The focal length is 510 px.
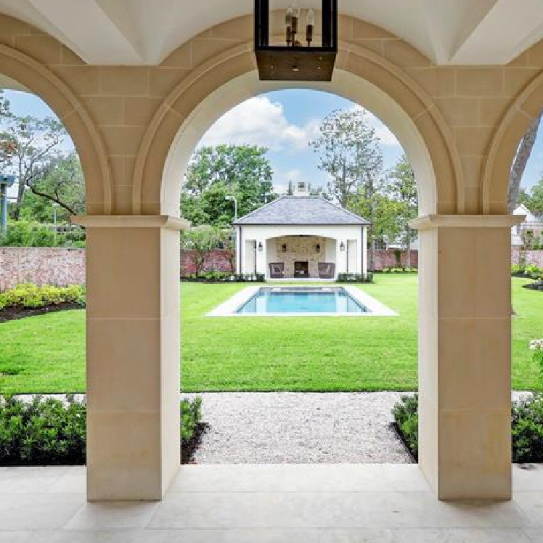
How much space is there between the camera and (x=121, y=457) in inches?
141

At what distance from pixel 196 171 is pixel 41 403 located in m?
25.0

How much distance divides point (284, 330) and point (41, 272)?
717 centimetres

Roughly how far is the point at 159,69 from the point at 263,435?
3464mm

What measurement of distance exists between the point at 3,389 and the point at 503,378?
6.17m

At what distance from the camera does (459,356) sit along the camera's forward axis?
3.47m

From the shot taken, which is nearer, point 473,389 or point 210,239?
point 473,389

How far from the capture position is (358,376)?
7.04 metres

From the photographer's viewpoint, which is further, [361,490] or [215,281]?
[215,281]

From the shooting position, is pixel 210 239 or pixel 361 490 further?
pixel 210 239

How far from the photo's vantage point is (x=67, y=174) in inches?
631

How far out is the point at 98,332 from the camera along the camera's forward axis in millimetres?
3578

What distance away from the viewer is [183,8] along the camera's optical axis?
3147 millimetres

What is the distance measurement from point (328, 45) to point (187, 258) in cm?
1992

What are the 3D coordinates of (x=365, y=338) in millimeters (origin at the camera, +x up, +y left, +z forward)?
(-1200, -1696, 9080)

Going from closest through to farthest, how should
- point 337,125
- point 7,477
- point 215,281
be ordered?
point 7,477
point 215,281
point 337,125

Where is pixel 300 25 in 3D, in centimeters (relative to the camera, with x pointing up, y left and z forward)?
(165, -19, 334)

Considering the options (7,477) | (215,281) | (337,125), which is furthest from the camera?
(337,125)

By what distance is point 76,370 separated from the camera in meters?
7.68

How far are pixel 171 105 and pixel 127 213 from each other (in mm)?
814

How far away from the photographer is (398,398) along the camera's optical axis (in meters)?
6.15

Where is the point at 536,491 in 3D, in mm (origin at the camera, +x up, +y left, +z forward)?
(-1530, -1847, 3498)

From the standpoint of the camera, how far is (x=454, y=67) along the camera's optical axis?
3.42 meters
